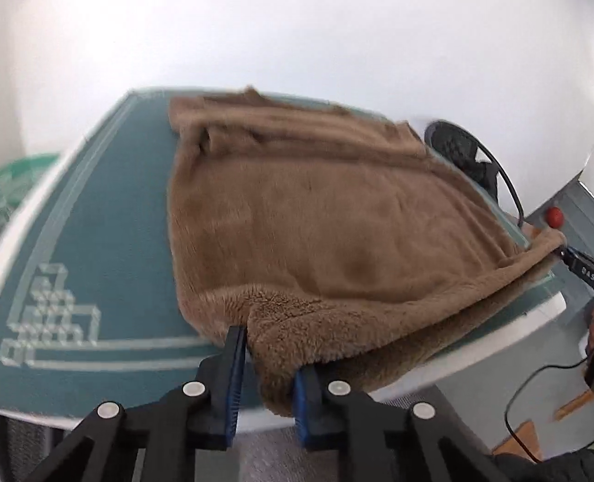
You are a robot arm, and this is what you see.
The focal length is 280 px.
Query: I'd like the distance from the camera to the brown fleece garment at pixel (339, 233). Use inches. Just the number.
Result: 9.5
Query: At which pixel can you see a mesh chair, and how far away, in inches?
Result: not found
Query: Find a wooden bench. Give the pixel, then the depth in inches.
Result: not found
Query: hey which is further back, the green mat at pixel (109, 233) or point (158, 37)
Result: point (158, 37)
Query: Is point (37, 229) nearer the camera than point (134, 123), or is it the reverse?
Result: point (37, 229)
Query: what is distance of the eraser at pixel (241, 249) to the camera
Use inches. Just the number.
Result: eraser not found
